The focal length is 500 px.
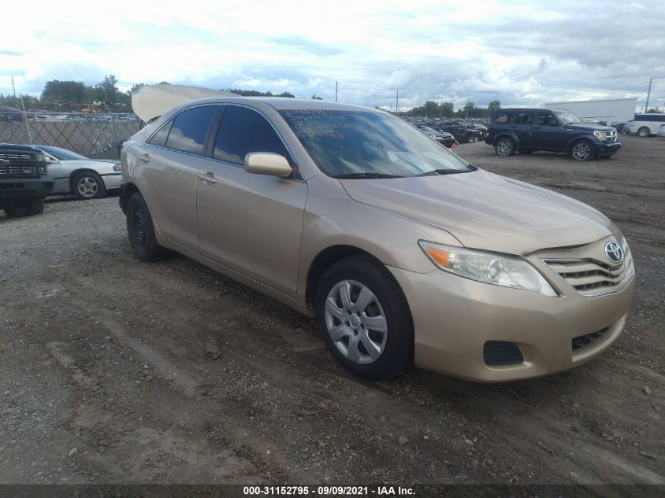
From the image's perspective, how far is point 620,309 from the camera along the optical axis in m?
2.86

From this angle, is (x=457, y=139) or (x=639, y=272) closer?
(x=639, y=272)

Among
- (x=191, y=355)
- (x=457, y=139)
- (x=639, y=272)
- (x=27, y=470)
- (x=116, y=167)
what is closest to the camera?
(x=27, y=470)

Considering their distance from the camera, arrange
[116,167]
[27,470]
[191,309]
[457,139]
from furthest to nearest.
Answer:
[457,139], [116,167], [191,309], [27,470]

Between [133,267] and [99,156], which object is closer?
[133,267]

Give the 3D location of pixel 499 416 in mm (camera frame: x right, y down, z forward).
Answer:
(925, 927, 2751)

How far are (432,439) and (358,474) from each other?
18.9 inches

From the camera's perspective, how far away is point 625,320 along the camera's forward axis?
3104 millimetres

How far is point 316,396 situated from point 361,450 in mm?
529

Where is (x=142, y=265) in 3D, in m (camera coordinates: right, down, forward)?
(-2.02, 0.17, 5.27)

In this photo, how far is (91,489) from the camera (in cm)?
218

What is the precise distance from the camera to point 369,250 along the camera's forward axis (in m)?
2.81

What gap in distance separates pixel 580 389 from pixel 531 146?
17.7 metres

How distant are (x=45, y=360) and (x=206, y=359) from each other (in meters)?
1.06

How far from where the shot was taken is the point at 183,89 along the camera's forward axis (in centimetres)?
1349

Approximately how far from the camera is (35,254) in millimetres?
5768

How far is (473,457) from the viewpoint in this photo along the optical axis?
7.94 feet

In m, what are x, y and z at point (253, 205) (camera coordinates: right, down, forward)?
(-0.57, -0.31, 3.58)

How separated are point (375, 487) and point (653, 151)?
25169mm

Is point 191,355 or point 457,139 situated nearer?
point 191,355

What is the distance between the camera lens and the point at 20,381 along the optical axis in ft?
9.98

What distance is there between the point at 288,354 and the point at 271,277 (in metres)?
0.55

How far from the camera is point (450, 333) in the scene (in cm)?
253
